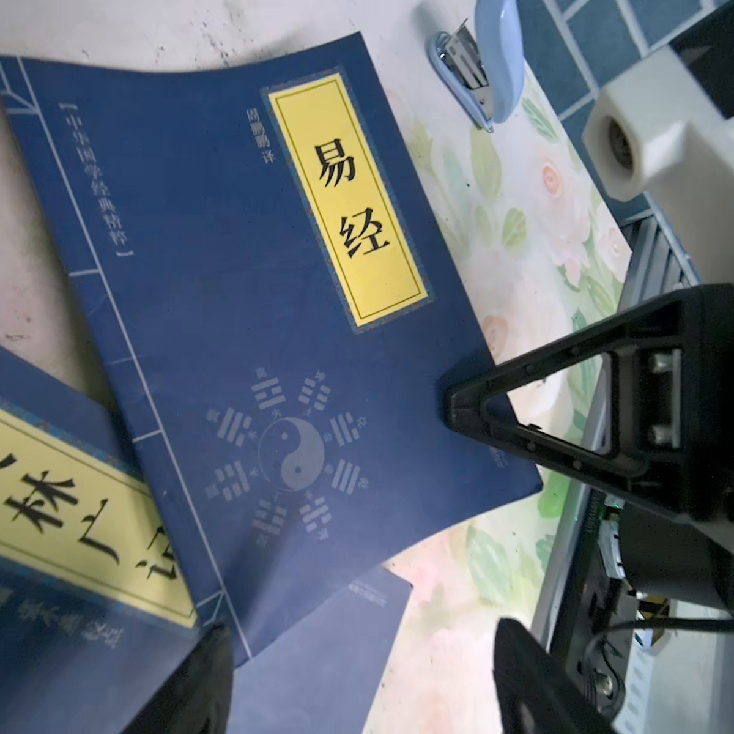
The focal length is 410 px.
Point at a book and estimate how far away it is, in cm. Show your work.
Location: (257, 261)
Edges: (182, 73), (376, 563)
Span in pixels = √((376 − 182)² + (563 − 73)²) = 527 px
Real span ≈ 18.0 cm
Depth = focal length × real span / span in pixels = 410 × 18.0 / 527 = 14.0 cm
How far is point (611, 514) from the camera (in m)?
0.28
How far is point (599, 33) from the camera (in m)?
0.34
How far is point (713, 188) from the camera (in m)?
0.12
